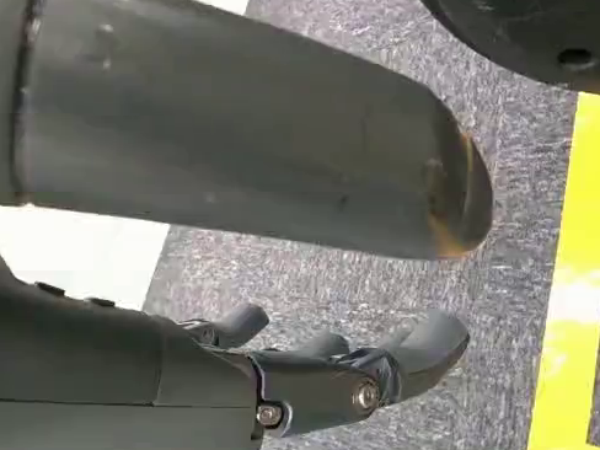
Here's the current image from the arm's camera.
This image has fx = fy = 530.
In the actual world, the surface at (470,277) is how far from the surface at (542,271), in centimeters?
11.0
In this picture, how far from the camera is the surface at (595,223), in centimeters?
66.3
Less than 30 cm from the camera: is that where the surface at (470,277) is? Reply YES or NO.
NO
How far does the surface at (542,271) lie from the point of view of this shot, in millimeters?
697
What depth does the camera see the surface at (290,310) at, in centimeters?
105.3
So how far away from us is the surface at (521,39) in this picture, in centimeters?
12.8
